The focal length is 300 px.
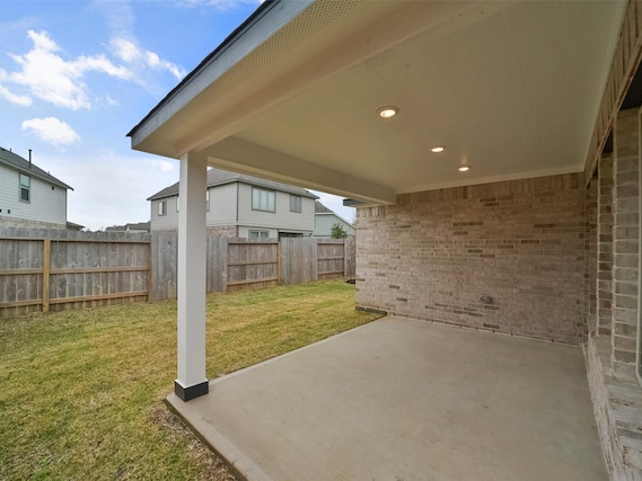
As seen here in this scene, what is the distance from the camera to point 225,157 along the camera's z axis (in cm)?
316

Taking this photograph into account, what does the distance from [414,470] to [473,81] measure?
8.99 feet

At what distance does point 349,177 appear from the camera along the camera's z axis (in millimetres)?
5029

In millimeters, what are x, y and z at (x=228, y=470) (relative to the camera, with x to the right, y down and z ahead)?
(-635, 1575, 2053)

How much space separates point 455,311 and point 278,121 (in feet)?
15.5

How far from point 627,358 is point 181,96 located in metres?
3.56

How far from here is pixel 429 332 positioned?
5.27 meters

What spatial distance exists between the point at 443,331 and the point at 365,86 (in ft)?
14.9

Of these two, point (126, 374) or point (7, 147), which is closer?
point (126, 374)

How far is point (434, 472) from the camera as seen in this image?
2.05m

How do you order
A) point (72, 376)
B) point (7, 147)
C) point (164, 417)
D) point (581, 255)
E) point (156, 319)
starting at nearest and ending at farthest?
point (164, 417) → point (72, 376) → point (581, 255) → point (156, 319) → point (7, 147)

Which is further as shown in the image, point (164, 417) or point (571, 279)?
point (571, 279)

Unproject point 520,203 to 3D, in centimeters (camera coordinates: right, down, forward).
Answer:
(329, -62, 511)

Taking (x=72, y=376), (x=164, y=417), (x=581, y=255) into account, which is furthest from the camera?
(x=581, y=255)

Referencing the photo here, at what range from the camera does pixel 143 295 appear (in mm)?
7280

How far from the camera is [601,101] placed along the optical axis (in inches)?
97.4

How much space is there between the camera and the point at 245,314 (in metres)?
6.30

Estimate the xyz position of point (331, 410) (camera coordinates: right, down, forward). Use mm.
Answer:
(90, 1557, 2772)

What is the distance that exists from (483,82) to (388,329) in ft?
13.9

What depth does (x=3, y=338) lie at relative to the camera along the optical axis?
174 inches

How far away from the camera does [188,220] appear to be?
9.38ft

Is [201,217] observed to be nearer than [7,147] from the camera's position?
Yes

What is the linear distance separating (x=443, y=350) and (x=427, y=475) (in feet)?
8.51
